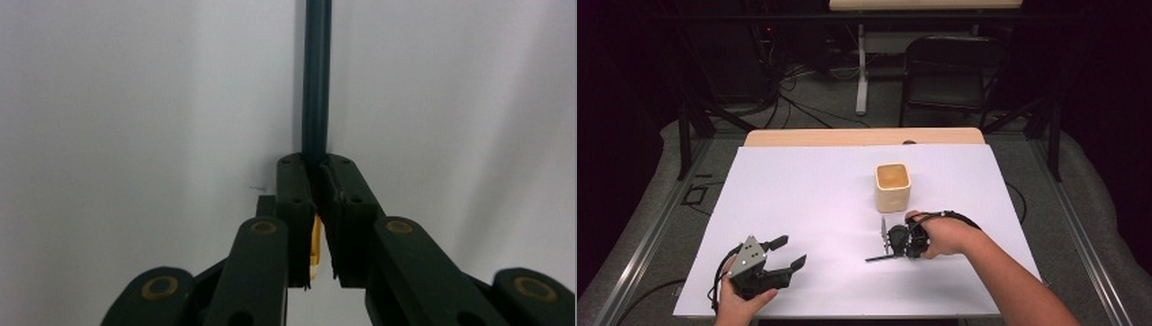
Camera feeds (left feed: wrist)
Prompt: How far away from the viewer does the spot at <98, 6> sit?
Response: 0.085 m

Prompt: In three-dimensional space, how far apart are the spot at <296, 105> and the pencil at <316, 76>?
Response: 0.012 m

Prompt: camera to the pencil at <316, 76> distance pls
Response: 0.091 m

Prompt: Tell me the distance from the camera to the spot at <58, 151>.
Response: 0.098 m

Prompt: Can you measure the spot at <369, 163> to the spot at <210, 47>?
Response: 0.064 m

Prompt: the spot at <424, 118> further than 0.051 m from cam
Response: yes

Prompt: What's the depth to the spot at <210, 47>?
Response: 0.091 m

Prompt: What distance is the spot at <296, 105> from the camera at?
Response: 0.099 m

